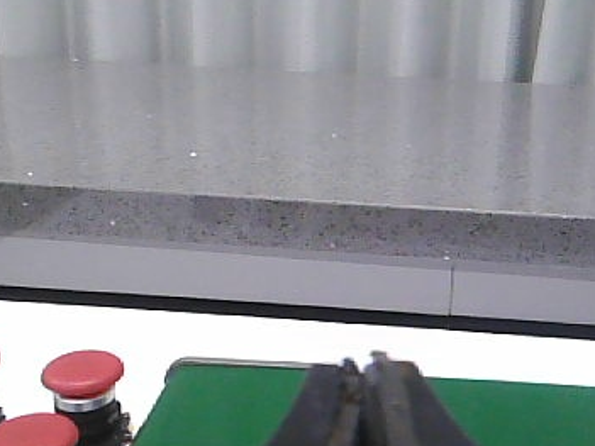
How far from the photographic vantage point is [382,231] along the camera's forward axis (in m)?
0.597

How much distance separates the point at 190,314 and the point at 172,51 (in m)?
0.527

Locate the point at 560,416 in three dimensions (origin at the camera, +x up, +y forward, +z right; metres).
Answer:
(-0.090, 0.378, 0.122)

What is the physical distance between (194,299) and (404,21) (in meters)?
0.520

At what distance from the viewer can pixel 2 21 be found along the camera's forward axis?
1.098 metres

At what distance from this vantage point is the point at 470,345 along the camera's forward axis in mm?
590

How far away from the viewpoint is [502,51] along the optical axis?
1.011 m

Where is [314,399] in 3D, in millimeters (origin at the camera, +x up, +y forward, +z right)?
(-23, 109, 2)

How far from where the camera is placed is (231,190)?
0.613m

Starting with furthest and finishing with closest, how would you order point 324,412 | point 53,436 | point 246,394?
point 246,394 > point 53,436 > point 324,412

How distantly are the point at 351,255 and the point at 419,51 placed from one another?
1.607 feet

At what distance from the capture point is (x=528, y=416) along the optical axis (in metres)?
0.379

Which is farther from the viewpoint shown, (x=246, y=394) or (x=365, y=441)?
(x=246, y=394)

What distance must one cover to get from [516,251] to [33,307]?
0.365 metres

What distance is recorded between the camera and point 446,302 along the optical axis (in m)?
0.616

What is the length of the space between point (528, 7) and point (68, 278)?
62.7 centimetres

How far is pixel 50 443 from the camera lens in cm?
35.7

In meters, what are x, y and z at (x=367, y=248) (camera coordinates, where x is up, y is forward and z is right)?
(-0.019, 0.605, 0.051)

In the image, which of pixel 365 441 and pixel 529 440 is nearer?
pixel 365 441

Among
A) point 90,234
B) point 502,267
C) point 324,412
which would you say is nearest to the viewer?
point 324,412

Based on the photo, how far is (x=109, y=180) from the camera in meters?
0.635

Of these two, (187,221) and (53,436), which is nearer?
(53,436)

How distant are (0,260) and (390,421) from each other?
2.005 feet
